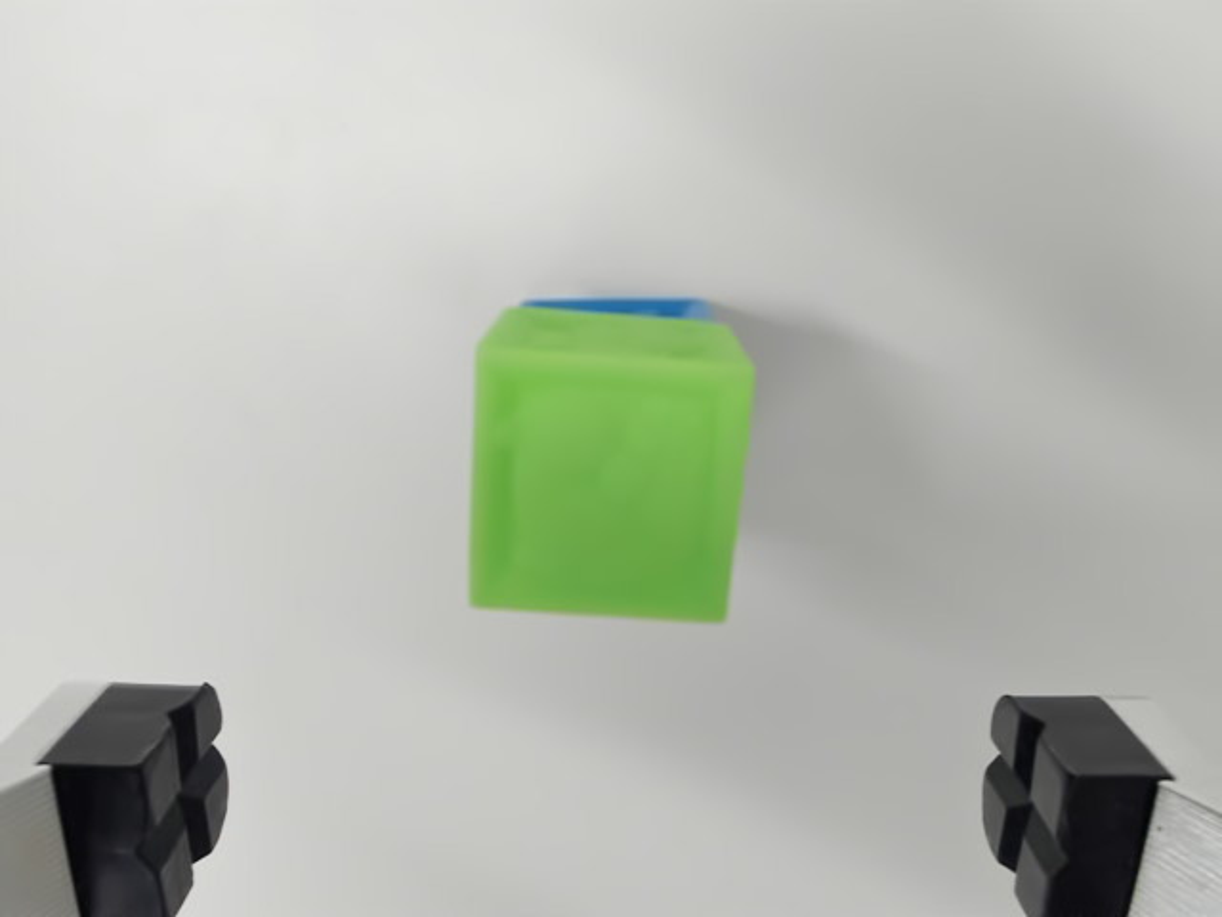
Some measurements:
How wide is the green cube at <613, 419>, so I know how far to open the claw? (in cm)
About 5.3 centimeters, judging by the image.

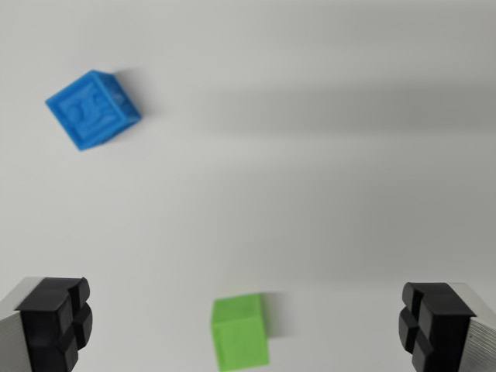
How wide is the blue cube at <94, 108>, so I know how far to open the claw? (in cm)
About 6.6 centimeters, judging by the image.

